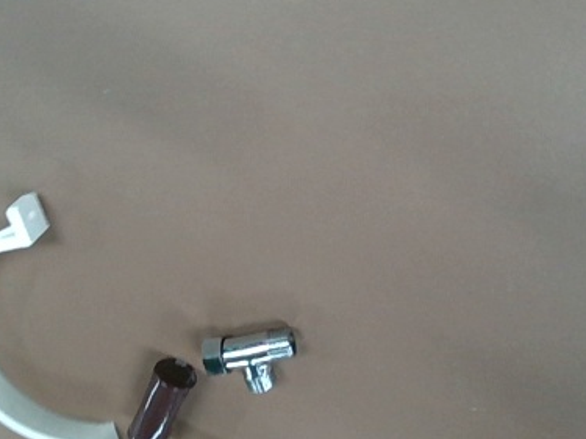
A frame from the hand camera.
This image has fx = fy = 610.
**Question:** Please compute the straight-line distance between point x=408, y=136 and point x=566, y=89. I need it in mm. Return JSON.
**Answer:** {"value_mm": 83}

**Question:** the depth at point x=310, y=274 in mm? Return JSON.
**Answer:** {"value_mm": 369}

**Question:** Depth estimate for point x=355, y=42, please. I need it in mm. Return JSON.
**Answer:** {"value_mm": 323}

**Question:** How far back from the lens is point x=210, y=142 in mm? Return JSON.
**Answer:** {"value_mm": 353}

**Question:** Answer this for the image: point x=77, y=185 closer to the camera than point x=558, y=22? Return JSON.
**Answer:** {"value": false}

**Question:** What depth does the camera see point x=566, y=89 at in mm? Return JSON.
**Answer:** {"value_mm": 313}

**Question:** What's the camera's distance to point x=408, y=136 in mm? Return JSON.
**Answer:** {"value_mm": 334}

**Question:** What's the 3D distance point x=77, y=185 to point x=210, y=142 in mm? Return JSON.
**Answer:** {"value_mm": 90}

